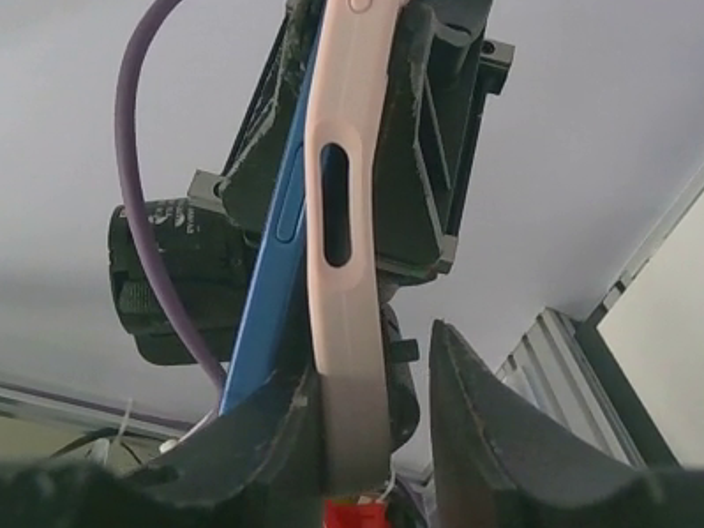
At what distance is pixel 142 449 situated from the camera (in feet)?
2.457

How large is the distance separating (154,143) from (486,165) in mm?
295

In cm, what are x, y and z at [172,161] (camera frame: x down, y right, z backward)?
(-8.7, -15.3, -59.5)

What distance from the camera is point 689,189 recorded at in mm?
629

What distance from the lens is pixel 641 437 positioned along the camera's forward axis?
21.98 inches

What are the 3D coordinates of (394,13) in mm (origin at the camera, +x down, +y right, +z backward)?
(-40, 7, -110)

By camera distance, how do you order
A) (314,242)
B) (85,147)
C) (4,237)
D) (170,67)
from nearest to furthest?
(314,242)
(170,67)
(85,147)
(4,237)

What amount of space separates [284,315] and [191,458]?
0.160 ft

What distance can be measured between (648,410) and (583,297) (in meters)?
0.198

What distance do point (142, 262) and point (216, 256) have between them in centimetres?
2.7

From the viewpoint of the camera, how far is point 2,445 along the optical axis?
2.376 feet

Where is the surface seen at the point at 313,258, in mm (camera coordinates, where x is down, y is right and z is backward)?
(-1, -6, -113)

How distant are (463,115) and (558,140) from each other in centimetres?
46.0

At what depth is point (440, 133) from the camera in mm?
198

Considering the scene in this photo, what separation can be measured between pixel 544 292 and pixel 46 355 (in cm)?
52.0

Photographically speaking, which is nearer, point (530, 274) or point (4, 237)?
point (4, 237)

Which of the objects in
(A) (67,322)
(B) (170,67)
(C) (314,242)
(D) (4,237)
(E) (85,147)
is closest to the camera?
(C) (314,242)

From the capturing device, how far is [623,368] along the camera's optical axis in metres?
0.596

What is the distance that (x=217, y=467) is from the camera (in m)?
0.076

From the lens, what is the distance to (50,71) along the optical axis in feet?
1.781

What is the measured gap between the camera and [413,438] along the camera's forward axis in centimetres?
81.9

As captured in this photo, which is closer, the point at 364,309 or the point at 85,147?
the point at 364,309

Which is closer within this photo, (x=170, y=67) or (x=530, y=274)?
(x=170, y=67)
